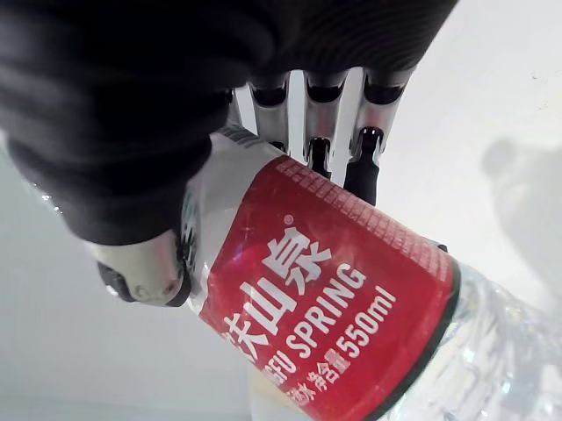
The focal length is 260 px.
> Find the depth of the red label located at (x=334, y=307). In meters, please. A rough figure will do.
0.07 m
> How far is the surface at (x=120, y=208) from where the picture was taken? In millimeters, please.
53 mm
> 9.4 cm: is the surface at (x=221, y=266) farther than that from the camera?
no
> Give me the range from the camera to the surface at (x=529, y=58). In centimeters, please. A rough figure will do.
19 cm
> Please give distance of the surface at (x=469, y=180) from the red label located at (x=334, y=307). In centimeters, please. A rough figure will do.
24 cm
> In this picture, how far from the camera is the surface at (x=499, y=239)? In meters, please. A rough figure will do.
0.21 m
